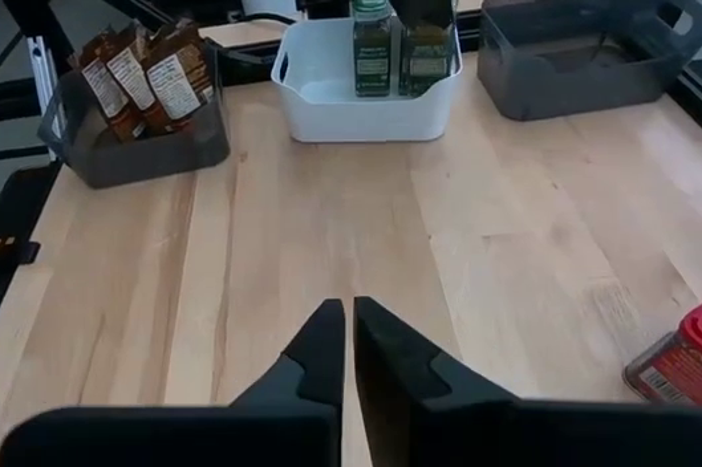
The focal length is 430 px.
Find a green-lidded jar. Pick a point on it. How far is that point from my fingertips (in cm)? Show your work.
Where the fingertips would meet: pixel (343, 312), depth: about 10.9 cm
Green-lidded jar: pixel (373, 44), depth: about 47.7 cm
Ahead = object depth - fingertip depth = 47.7 - 10.9 = 36.8 cm
Right of the fingertips: about 7.0 cm
Down from the fingertips: about -23.7 cm
Distance = sqrt(ahead^2 + right^2 + down^2) = sqrt(36.8^2 + 7.0^2 + (-23.7)^2) = 44.3 cm
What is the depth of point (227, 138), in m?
0.505
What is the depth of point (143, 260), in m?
0.429
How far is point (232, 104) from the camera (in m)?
0.577
